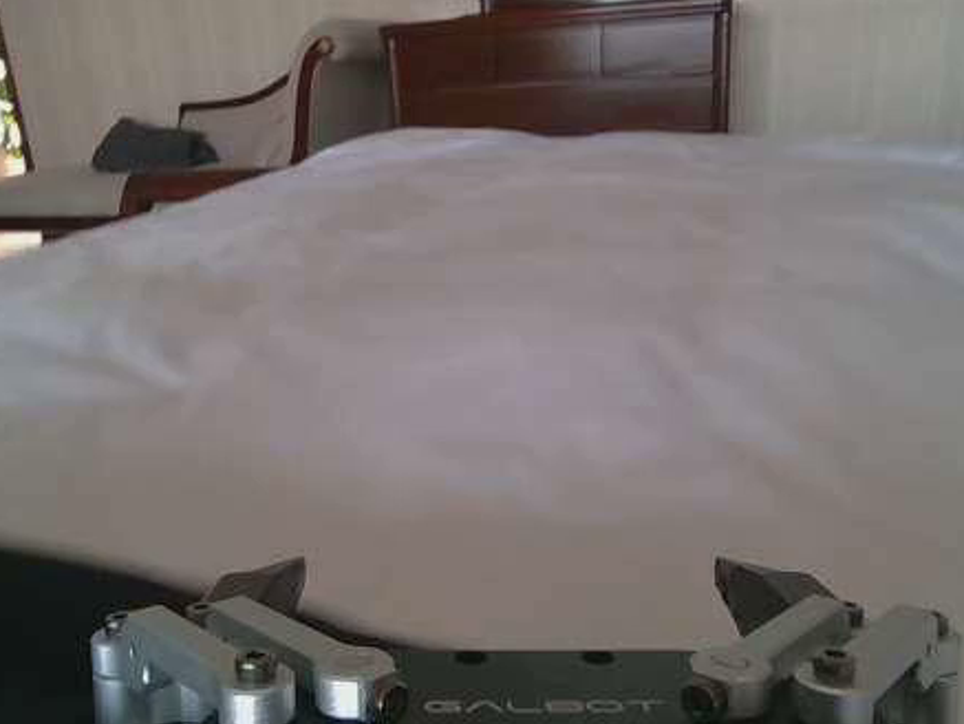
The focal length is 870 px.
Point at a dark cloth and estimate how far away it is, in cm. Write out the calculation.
Position in the image: (135, 148)
Endpoints: (100, 144), (208, 144)
Size in the image = 208 - 100 = 108 px
True size ≈ 42.7 cm
Distance = focal length * true size / size in the image = 870 * 42.7 / 108 = 344.0 cm
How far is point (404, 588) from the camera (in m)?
0.280
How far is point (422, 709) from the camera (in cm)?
12.4
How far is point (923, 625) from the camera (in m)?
0.144
